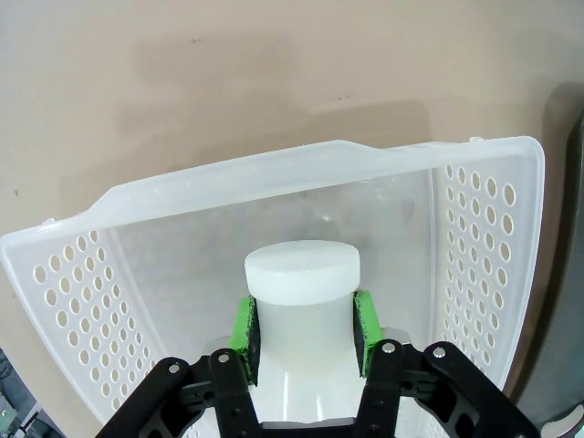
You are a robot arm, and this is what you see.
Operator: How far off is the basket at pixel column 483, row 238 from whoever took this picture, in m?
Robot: About 0.127 metres
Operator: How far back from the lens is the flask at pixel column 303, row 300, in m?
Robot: About 0.128 metres
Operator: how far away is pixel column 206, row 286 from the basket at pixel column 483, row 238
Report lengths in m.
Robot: About 0.146 metres
